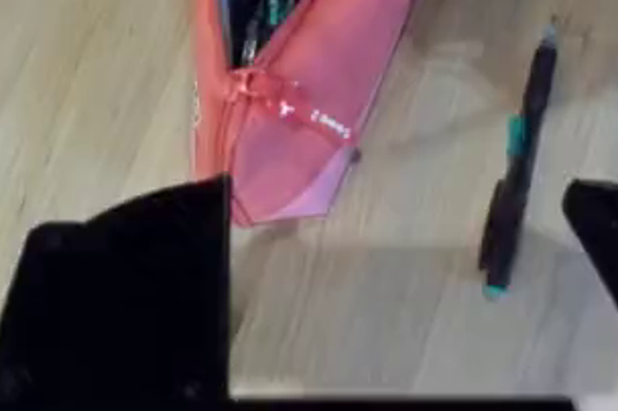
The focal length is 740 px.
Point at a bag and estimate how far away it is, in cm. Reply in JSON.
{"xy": [312, 7], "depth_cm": 34.2}
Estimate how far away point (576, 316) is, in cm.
36.1
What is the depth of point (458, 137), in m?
0.394
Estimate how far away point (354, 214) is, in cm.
39.5
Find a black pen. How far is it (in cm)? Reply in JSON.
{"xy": [517, 167], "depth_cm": 37.9}
